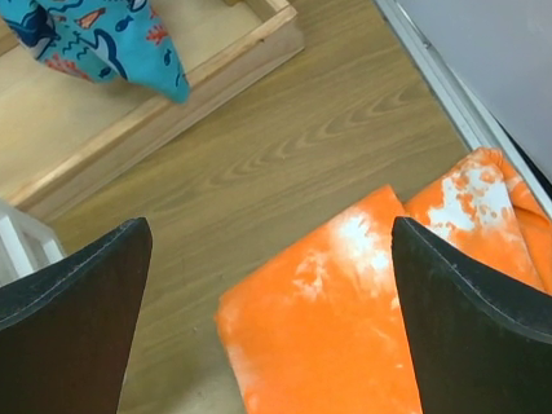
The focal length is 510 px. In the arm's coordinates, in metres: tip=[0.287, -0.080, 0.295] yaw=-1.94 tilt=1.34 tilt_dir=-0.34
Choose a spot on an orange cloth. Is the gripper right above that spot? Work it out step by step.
Orange cloth: at (313, 335)
Going straight down, the gripper lands at: (330, 344)
Error right in the picture ~ -0.012 m
Error up in the picture ~ 0.006 m
Picture right, in the arm's axes = (cos(yaw), sin(yaw)) = (cos(-1.94), sin(-1.94)) = (-0.361, -0.933)
Picture up, in the arm's axes = (-sin(yaw), cos(yaw)) = (0.933, -0.361)
Move = error right * picture right + error up * picture up = -0.012 * (-0.361, -0.933) + 0.006 * (0.933, -0.361) = (0.010, 0.009) m
Goal = tip + move = (0.287, -0.080) + (0.010, 0.009) = (0.297, -0.071) m
Length of the move = sqrt(0.010**2 + 0.009**2) = 0.013 m
Lined up (within 0.02 m)? 0.013 < 0.02, so yes
